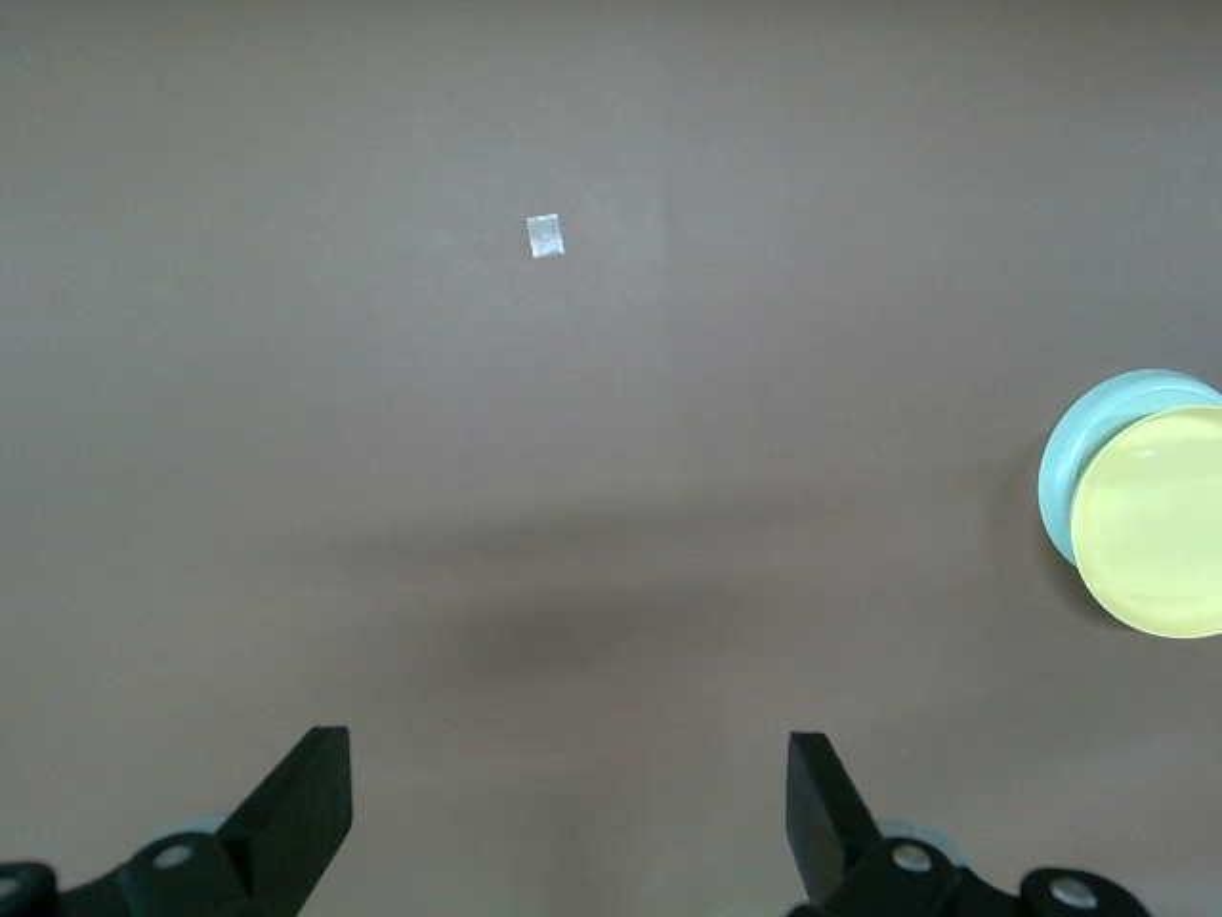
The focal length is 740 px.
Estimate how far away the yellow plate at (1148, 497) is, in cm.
59.7
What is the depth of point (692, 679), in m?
0.616
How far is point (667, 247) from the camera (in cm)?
56.6
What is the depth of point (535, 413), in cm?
57.9
